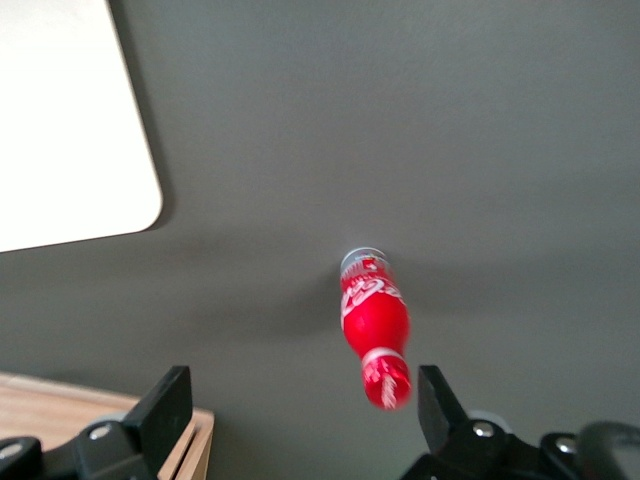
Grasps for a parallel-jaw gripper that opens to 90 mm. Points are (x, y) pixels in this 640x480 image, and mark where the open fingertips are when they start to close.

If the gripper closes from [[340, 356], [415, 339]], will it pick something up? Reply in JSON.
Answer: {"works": true}

